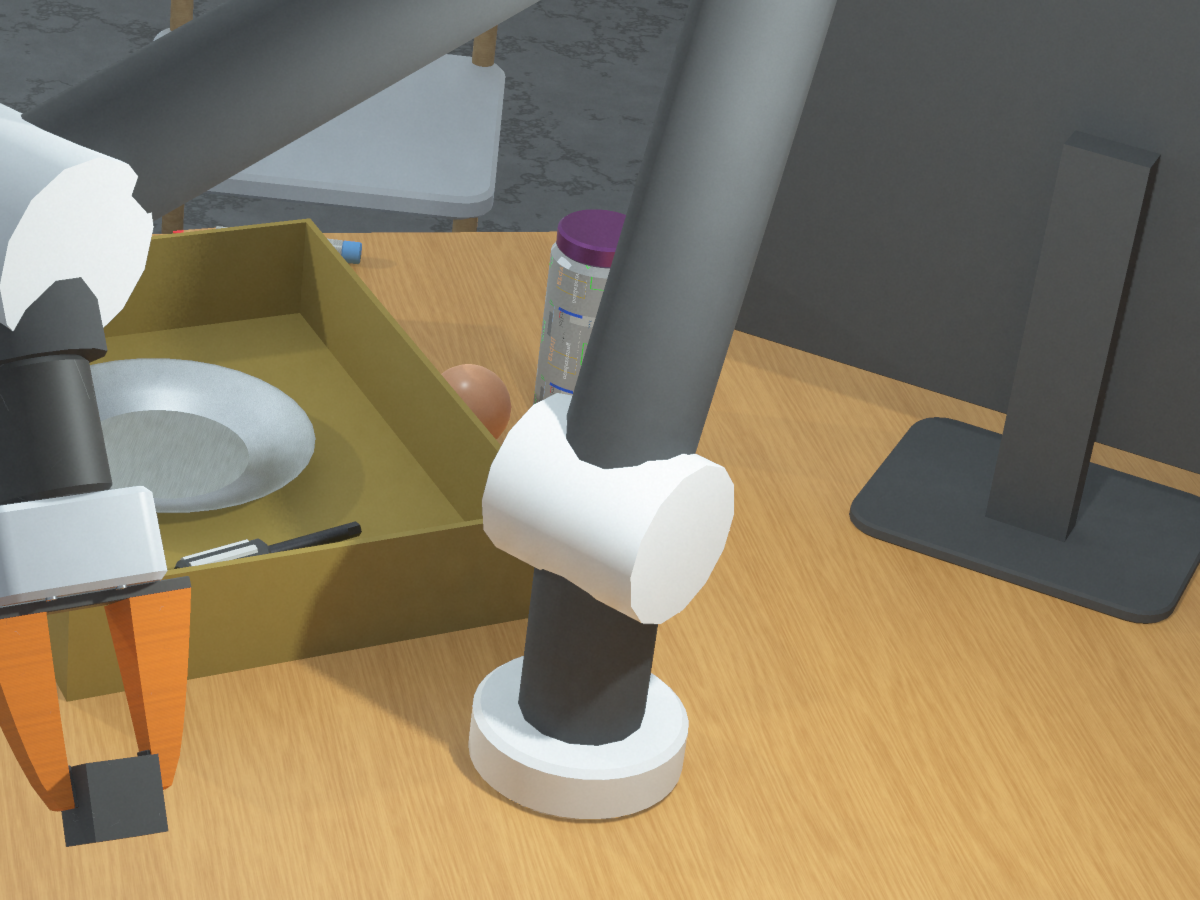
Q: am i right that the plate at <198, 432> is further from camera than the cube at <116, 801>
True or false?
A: true
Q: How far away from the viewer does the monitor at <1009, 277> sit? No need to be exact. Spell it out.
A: one hundred eighty-seven centimetres
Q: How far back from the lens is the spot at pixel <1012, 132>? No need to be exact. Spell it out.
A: one hundred eighty-two centimetres
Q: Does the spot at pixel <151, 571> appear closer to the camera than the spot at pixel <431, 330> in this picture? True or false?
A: true
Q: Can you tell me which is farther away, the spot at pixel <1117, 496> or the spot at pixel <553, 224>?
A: the spot at pixel <553, 224>
